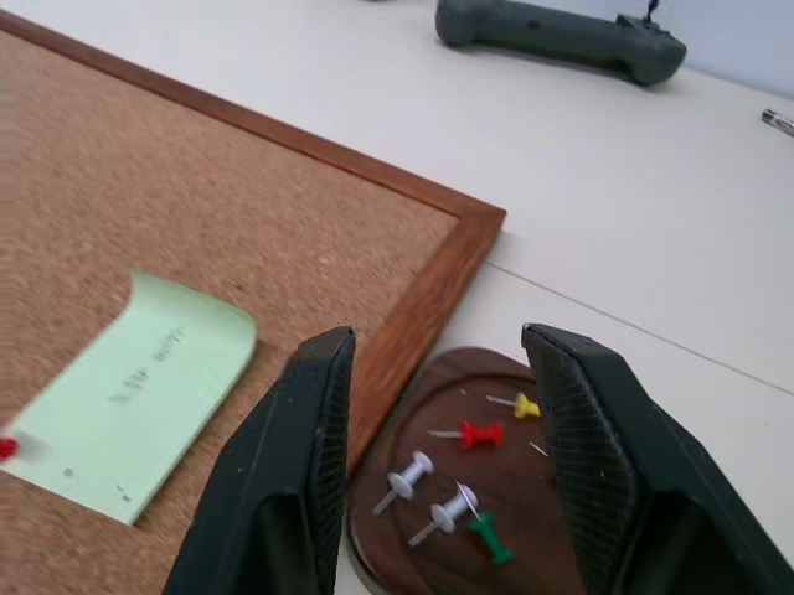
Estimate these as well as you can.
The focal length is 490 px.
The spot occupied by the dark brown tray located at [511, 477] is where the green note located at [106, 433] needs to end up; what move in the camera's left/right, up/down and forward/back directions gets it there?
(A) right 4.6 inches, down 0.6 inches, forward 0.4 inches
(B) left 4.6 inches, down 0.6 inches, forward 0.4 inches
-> A
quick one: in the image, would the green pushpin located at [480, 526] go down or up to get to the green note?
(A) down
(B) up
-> B
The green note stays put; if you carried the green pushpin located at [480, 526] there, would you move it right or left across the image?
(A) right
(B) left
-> B
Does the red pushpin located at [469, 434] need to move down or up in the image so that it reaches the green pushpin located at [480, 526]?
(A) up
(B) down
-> B
